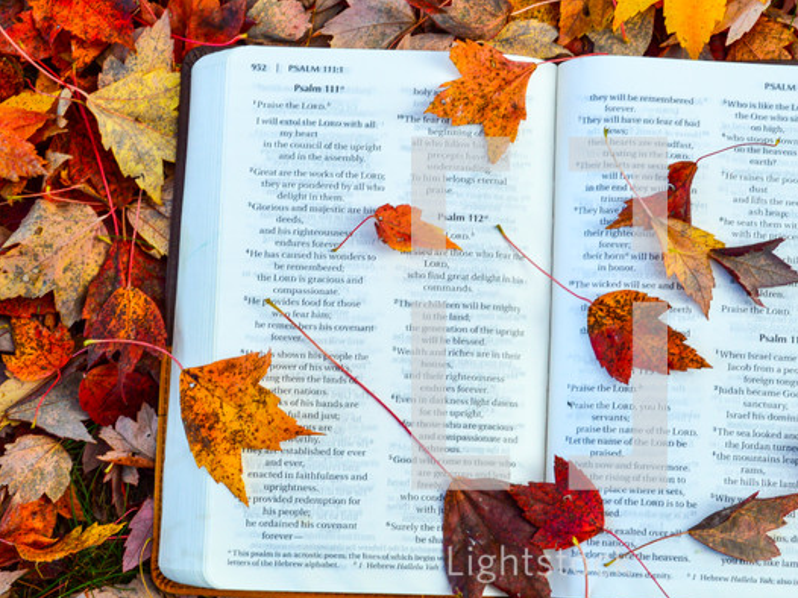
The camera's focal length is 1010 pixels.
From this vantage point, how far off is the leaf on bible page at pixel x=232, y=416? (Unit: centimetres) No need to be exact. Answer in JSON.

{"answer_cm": 39}

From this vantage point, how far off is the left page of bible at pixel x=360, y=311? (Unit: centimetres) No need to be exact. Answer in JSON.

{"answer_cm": 40}

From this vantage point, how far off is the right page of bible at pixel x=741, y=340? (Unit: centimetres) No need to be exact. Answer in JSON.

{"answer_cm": 40}

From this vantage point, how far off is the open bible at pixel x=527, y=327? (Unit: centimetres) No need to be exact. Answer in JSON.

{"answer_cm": 40}

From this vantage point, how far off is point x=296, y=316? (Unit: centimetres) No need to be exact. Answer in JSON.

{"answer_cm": 40}

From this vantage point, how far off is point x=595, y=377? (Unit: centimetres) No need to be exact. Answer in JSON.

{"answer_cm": 40}

